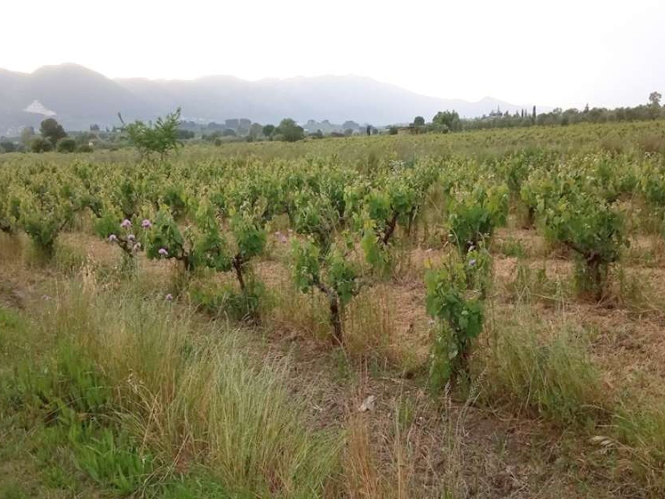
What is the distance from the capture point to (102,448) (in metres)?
3.24

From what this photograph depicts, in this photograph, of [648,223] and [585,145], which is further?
[585,145]

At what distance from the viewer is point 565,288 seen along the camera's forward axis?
5952 mm

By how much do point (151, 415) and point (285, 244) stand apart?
616 centimetres

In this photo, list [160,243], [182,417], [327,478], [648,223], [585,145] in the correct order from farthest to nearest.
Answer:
1. [585,145]
2. [648,223]
3. [160,243]
4. [182,417]
5. [327,478]

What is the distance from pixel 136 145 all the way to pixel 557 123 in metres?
42.1

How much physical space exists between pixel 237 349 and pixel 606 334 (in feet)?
10.6

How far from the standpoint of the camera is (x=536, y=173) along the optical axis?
823cm

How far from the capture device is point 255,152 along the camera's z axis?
30.7 m

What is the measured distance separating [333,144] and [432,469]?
112 ft

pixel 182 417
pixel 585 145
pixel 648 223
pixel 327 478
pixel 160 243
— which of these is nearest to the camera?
pixel 327 478

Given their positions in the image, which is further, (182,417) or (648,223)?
(648,223)

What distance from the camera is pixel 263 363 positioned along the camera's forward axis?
4.20 meters

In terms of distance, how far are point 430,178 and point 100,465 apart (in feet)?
27.3

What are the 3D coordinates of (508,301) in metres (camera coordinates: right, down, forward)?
(1.91, 0.56, 5.95)

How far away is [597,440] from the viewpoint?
3211mm

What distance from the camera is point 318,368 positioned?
455 centimetres

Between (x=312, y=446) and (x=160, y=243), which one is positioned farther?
(x=160, y=243)

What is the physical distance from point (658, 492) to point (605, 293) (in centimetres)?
318

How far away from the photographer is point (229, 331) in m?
4.88

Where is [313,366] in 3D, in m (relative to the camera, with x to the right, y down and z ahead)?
(-0.16, 0.98, 4.60)

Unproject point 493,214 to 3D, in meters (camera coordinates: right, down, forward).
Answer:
(1.72, -0.38, 5.88)

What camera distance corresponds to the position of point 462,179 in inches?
366
